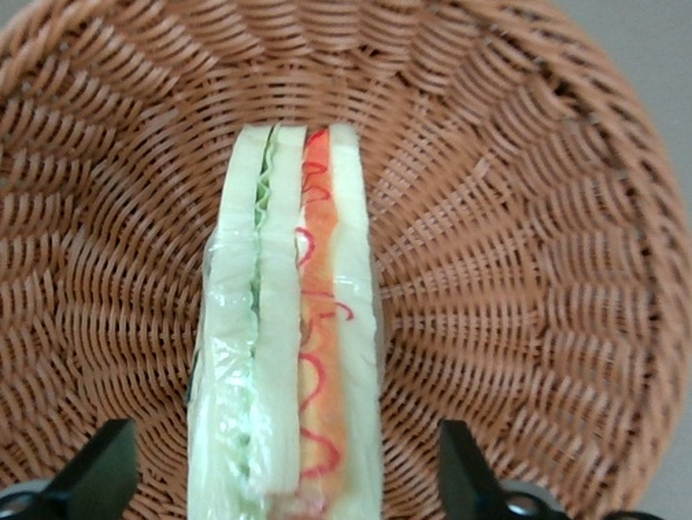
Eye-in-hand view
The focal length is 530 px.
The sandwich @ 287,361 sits 14 cm from the camera.
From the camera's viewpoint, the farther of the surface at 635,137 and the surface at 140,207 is the surface at 140,207.
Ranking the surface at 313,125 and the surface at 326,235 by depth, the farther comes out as the surface at 313,125.
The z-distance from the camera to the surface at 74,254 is 23 cm.
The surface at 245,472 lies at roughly 13 cm from the camera.
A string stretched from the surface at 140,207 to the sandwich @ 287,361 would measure 12 cm.
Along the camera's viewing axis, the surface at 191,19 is 19 cm out.
